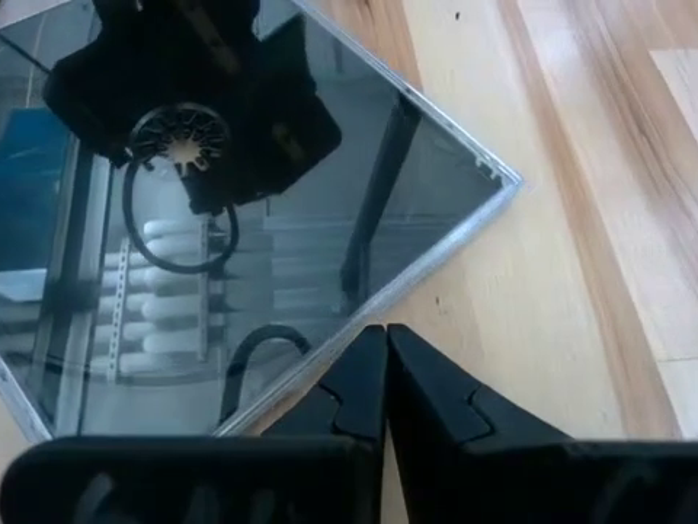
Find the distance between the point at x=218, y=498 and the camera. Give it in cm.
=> 3.5
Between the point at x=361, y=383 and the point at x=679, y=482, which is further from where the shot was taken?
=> point at x=361, y=383
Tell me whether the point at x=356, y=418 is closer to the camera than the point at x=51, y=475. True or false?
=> False
